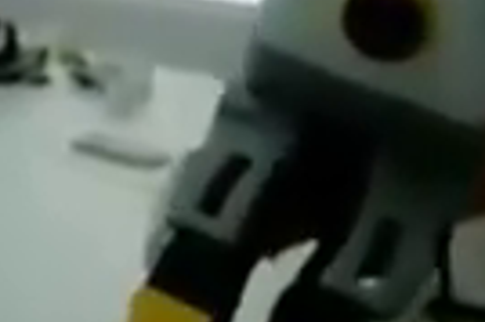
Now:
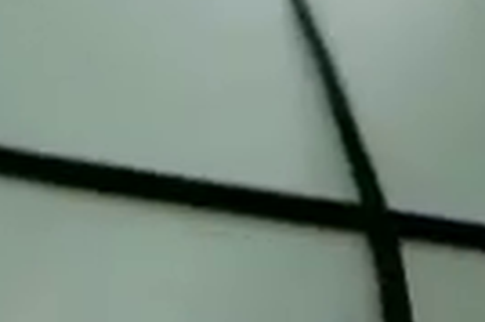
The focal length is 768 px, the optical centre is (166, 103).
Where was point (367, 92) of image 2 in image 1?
out of view
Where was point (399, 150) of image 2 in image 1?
out of view
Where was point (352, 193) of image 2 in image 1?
out of view
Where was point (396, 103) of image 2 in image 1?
out of view
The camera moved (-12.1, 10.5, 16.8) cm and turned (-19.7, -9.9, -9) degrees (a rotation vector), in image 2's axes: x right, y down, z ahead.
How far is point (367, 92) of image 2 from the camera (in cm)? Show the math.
Match in image 1: out of view, so can't triangulate
Depth by eye ~ 25.5 cm
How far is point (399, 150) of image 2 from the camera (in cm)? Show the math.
Match in image 1: out of view, so can't triangulate
Depth by eye ~ 22.9 cm
